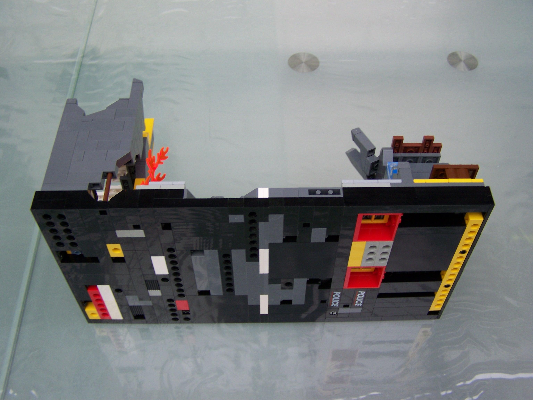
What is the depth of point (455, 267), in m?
0.444
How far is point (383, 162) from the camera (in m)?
0.447
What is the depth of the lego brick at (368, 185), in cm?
38.4
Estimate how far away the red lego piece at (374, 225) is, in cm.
40.6
